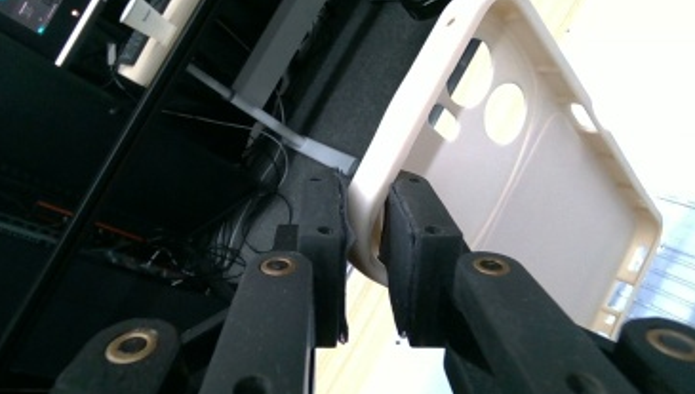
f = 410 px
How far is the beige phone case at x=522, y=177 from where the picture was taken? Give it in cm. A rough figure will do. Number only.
17
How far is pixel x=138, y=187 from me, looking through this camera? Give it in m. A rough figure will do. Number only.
1.50
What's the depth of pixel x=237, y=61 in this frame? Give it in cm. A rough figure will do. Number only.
156
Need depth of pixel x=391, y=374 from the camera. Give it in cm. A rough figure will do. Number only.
33
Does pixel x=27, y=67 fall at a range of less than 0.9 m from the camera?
Nope
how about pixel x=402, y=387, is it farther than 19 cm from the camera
Yep
